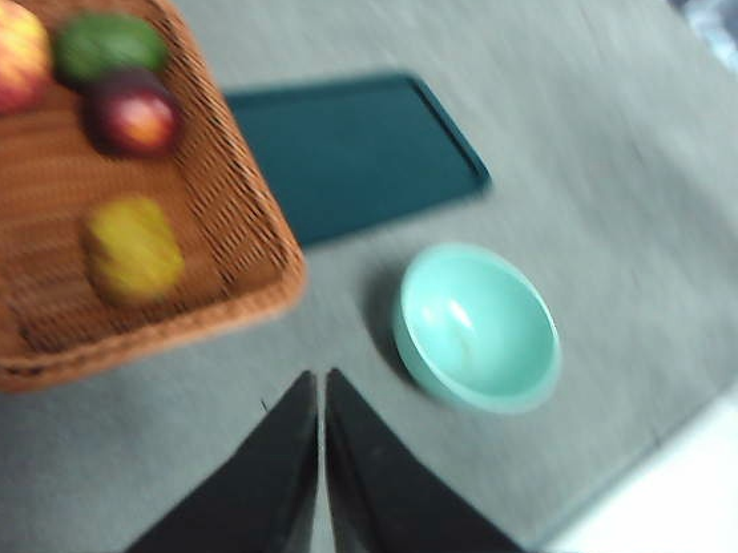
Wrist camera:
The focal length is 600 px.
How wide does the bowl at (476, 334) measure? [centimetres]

12.2 cm or so.

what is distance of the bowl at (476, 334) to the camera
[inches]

Close to 18.7 in.

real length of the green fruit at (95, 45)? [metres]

I'd put the green fruit at (95, 45) at 0.074 m.

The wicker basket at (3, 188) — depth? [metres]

I'd say 0.397 m.

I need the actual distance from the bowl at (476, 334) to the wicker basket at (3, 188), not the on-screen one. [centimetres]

Roughly 35.6 cm.

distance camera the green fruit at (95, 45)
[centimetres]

42.6 cm.

